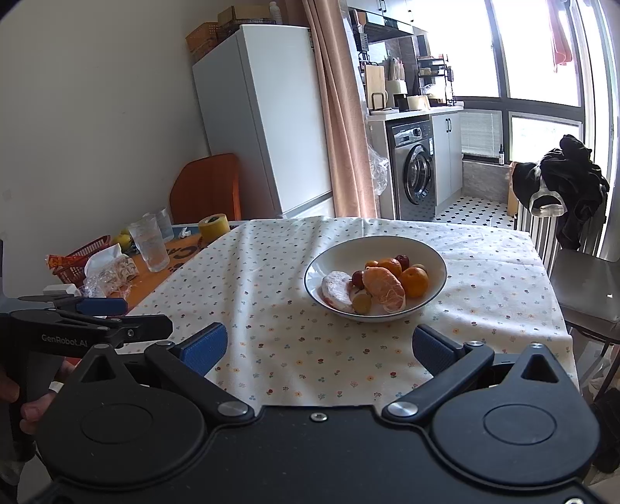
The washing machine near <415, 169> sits 1.897m from the camera.
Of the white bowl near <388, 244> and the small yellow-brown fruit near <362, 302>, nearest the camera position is the small yellow-brown fruit.
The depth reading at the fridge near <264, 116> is 1.063m.
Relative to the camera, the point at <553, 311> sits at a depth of 0.299m.
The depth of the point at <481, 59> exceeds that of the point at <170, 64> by 0.796m.
